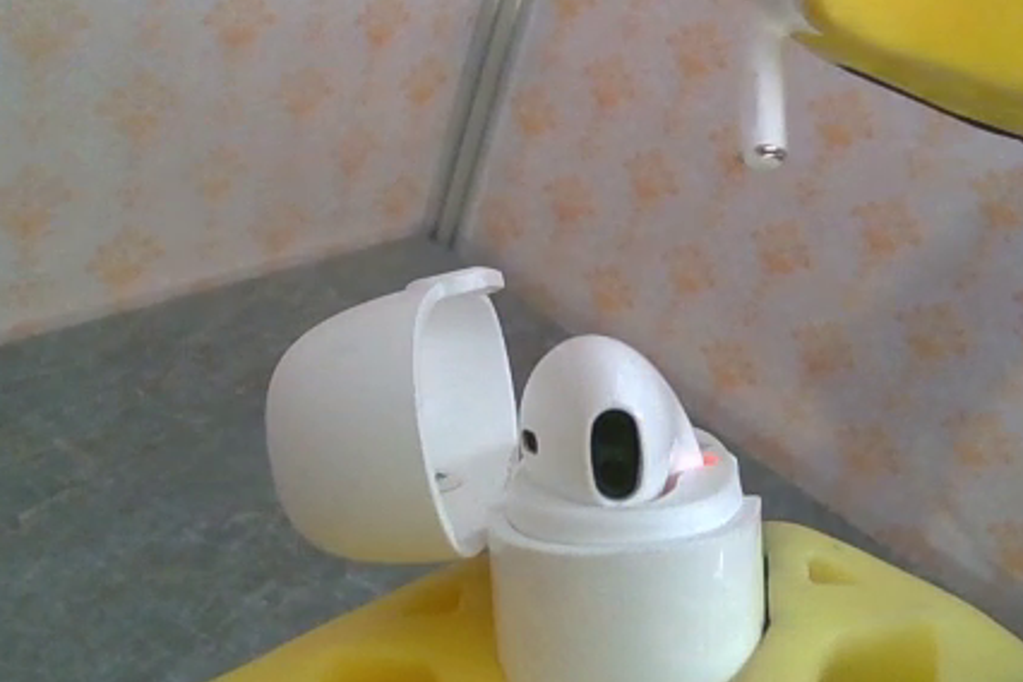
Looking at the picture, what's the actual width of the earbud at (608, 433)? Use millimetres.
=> Around 13 millimeters across.
